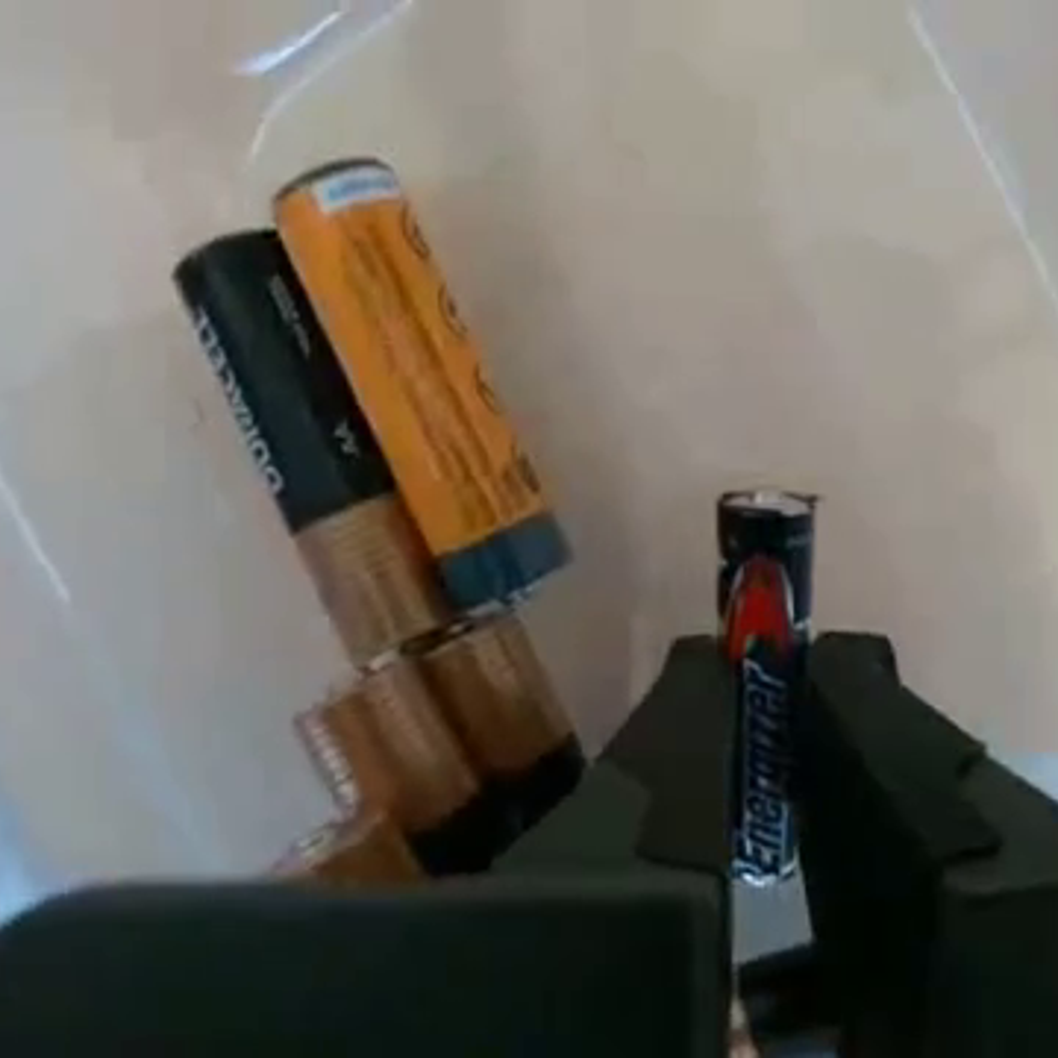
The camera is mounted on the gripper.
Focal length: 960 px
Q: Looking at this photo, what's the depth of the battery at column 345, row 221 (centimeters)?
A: roughly 10.4 centimeters
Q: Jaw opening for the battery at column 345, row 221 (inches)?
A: roughly 0.6 inches
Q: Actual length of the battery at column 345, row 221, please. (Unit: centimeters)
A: roughly 5.2 centimeters
